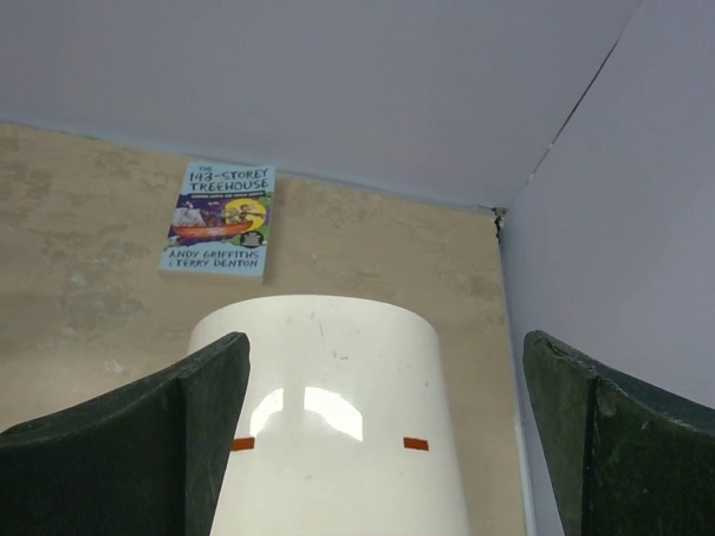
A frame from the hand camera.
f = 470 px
> Is the white cylindrical container located at column 343, row 467 within a radius of 10 inches around the gripper fingertips? Yes or no?
yes
